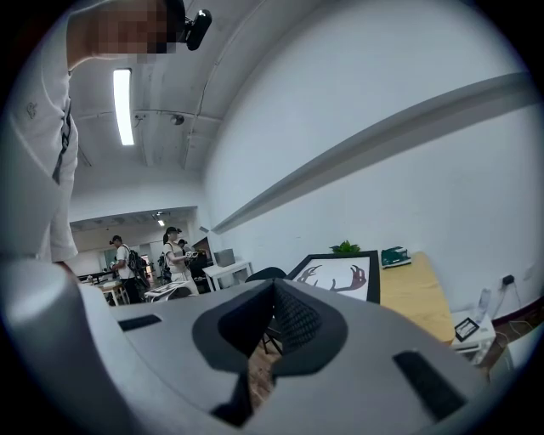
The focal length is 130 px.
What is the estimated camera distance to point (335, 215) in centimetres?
90.7

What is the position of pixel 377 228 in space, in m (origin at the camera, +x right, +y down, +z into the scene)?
(0.669, 0.081, 0.690)

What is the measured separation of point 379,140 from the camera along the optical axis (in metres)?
0.602

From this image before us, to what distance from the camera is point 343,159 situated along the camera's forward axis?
0.802 metres

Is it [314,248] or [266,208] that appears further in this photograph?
[266,208]

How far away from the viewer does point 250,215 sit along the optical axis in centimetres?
179.5

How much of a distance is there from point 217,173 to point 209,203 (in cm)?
86.4

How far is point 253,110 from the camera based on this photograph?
4.113 ft

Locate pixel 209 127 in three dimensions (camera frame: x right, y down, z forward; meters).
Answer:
(-1.261, -1.744, 2.074)

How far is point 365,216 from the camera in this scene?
0.747 m

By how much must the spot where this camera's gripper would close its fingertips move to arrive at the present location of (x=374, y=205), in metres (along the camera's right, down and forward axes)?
(0.649, -0.125, 0.588)

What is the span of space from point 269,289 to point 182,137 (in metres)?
3.400

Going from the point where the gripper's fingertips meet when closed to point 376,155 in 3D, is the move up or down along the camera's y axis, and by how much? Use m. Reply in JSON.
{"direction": "up", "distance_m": 0.436}

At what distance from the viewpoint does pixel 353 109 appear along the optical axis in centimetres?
55.8

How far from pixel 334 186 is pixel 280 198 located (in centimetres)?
58.2

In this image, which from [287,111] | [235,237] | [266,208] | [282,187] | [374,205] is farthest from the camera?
[235,237]

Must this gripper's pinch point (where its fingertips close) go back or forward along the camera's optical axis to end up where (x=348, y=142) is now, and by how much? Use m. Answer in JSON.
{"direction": "forward", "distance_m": 0.558}

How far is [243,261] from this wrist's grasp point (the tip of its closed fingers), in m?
2.110

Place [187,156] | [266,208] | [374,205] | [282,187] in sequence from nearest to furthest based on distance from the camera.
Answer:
[374,205], [282,187], [266,208], [187,156]

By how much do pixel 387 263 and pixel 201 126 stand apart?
3147mm

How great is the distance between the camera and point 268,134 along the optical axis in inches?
44.22

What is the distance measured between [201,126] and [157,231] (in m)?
4.380

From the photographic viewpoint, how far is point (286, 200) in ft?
4.117

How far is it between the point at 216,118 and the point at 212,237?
2667 millimetres

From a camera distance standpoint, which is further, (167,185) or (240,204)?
(167,185)

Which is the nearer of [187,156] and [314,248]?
[314,248]

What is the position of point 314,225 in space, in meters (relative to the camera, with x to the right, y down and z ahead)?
(0.342, 0.078, 1.055)
